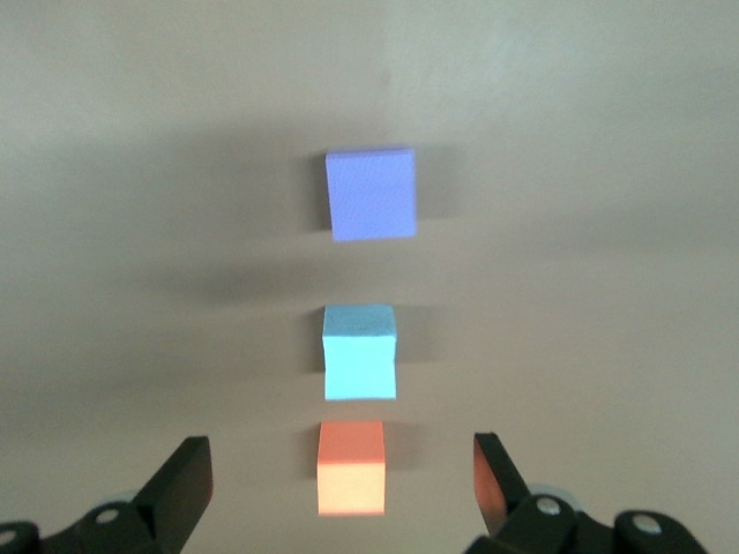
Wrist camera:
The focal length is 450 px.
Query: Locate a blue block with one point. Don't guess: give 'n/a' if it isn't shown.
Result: (359,352)
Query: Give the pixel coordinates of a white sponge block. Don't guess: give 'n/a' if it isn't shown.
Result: n/a
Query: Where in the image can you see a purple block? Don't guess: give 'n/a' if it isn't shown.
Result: (370,192)
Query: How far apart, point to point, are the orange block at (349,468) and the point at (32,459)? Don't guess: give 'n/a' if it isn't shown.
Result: About 13.1 in.
